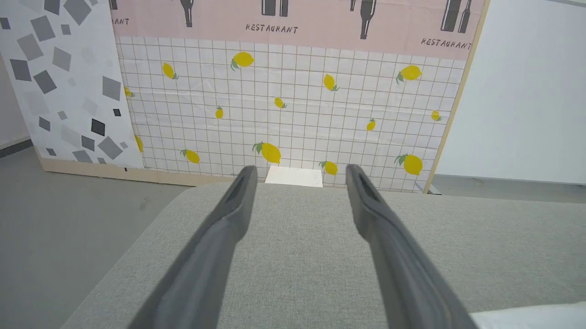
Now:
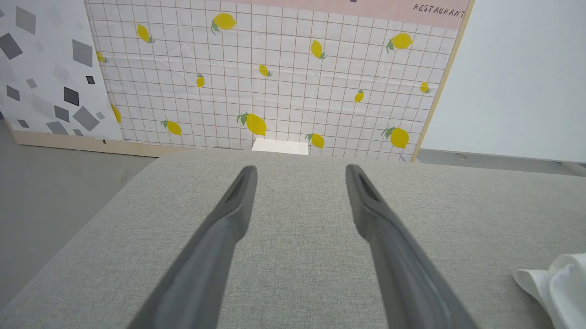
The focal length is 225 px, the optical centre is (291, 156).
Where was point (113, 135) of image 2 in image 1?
[134, 163]
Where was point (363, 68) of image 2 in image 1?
[374, 99]
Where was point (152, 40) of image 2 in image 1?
[176, 76]
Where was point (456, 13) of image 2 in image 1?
[463, 45]
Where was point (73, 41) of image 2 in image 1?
[103, 77]
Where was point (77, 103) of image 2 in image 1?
[102, 133]
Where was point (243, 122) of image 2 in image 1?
[259, 151]
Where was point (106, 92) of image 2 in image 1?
[131, 124]
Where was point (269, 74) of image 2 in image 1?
[284, 105]
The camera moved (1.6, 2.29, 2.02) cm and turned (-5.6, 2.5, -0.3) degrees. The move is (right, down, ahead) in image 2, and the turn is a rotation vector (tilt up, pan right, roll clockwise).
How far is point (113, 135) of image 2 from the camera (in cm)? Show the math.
Same point in image 1: (134, 163)
Lens distortion: small
Corrected for the turn = (134, 163) rotated by (5.6, -2.5, 0.3) degrees = (119, 140)
Disparity in x = 119 - 113 = 6 px, too small to triangulate
Depth by eye ~ 97.5 cm
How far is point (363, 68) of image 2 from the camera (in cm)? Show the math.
Same point in image 1: (374, 99)
Lens distortion: small
Corrected for the turn = (374, 99) rotated by (5.6, -2.5, 0.3) degrees = (366, 76)
Disparity in y = 76 - 68 = 8 px, too small to triangulate
Depth by eye ~ 80.6 cm
